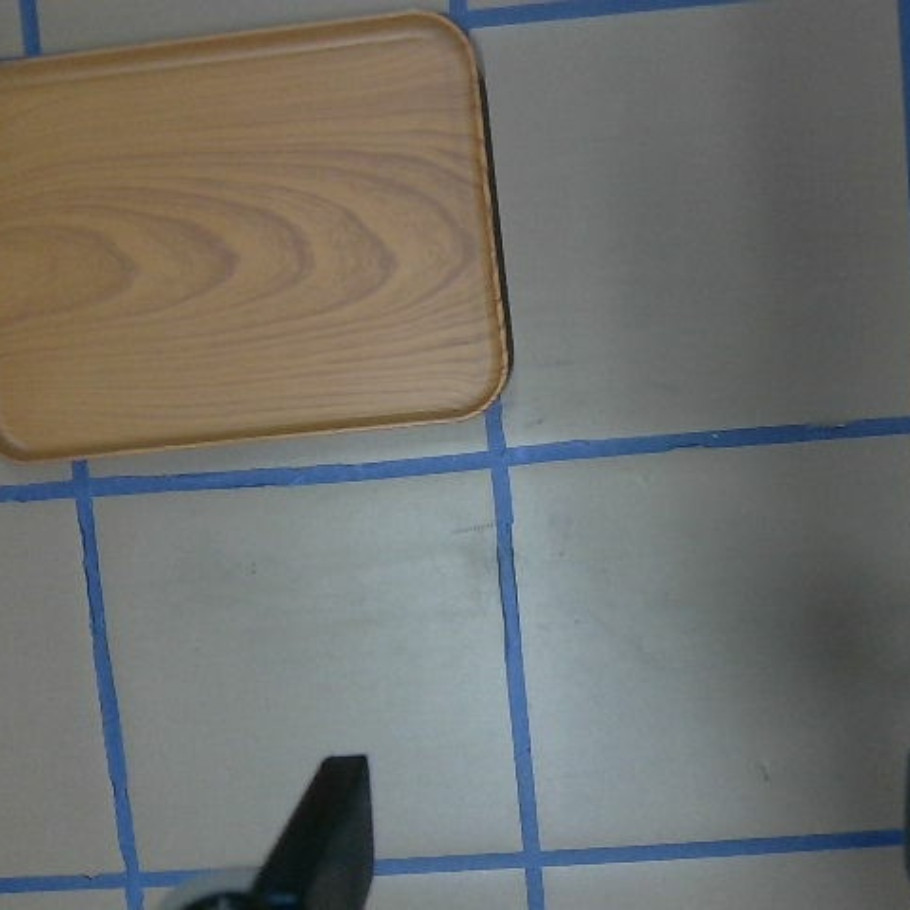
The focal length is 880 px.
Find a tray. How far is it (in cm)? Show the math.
Pixel: (224, 237)
Edges: (201, 41), (242, 439)
Span in the image = √((242 − 201)² + (439 − 41)²) = 400 px
Physical span ≈ 22.1 cm
Depth = focal length × physical span / span in the image = 880 × 22.1 / 400 = 48.6 cm
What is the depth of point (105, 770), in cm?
52.2
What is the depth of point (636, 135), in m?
0.482
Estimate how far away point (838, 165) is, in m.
0.480
